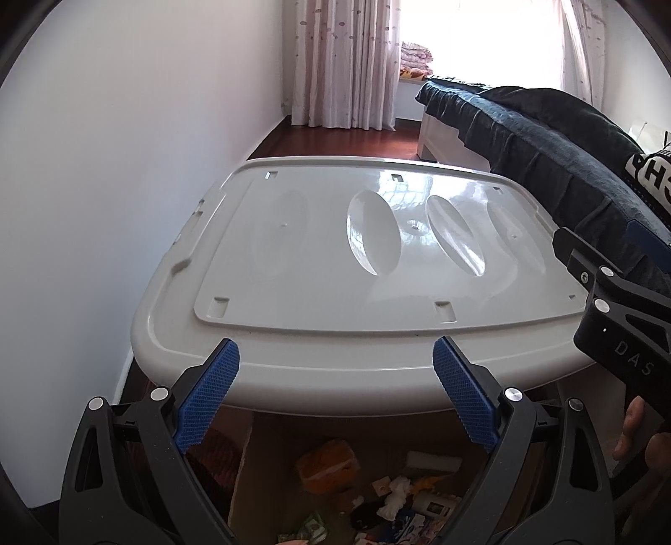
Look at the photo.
Operator: what depth is the spot at (175,360) at
Use mm. Answer in a sentence.
Robot: Relative to the camera, the spot at (175,360) sits at a depth of 184 mm.
Operator: Compared with the spot at (166,175), is the spot at (179,345) closer to the camera? (Y/N)
Robot: Y
Operator: What's the camera depth reading for the spot at (276,419)? Use mm. Answer in a sentence.
Robot: The spot at (276,419) appears at a camera distance of 299 mm.
Operator: If I'm looking through this camera, how far away is the spot at (478,210)? Use mm. Answer in a sentence.
Robot: The distance between the lens and the spot at (478,210) is 377 mm.
